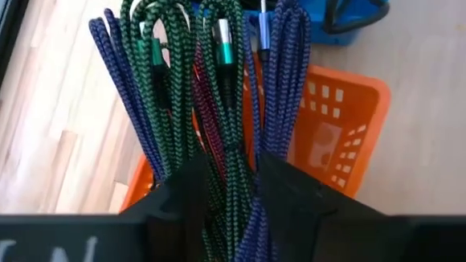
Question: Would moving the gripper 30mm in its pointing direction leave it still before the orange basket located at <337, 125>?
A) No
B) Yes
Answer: B)

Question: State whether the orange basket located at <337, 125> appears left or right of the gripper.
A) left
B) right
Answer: B)

